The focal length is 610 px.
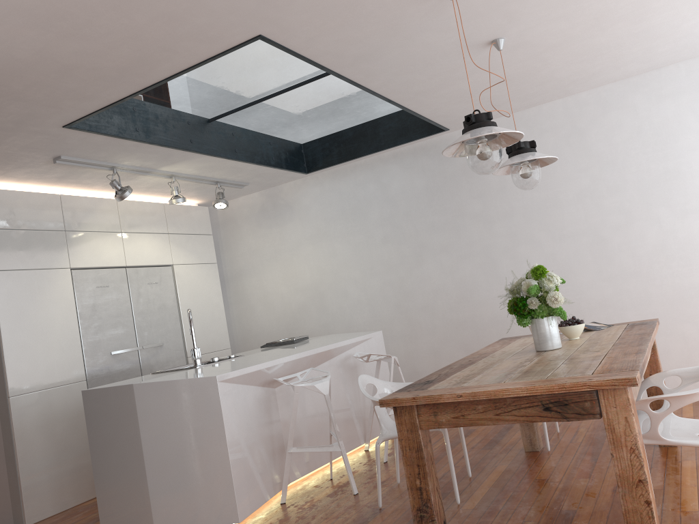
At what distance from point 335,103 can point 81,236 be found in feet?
7.86

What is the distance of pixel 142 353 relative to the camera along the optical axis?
5396 mm

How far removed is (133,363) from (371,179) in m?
2.75

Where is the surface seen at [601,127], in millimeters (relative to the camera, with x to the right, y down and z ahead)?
(2013, -1076, 4832)

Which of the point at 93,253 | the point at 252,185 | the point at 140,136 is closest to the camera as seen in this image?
the point at 140,136

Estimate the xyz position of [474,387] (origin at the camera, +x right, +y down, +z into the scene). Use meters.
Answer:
(0.48, 0.49, 2.34)

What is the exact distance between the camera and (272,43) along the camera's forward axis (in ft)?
10.0

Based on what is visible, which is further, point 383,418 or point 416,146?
point 416,146

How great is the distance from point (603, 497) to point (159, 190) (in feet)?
14.6

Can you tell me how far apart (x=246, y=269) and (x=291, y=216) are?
2.71 feet

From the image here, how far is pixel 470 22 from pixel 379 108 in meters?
2.18

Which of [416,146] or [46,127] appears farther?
[416,146]

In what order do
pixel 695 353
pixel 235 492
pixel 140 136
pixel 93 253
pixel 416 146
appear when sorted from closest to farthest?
pixel 235 492, pixel 140 136, pixel 695 353, pixel 93 253, pixel 416 146

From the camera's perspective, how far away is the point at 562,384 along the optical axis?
6.92ft

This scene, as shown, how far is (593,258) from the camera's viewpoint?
488 centimetres

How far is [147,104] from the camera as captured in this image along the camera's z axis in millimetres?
4305

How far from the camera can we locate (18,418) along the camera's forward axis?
14.2ft

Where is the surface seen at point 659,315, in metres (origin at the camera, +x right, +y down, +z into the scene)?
(2.38, 0.41, 4.66)

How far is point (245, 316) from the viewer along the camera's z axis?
661cm

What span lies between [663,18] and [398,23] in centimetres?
176

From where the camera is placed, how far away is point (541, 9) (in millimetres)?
3235

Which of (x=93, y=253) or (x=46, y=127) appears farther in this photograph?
(x=93, y=253)

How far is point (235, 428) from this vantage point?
3479mm
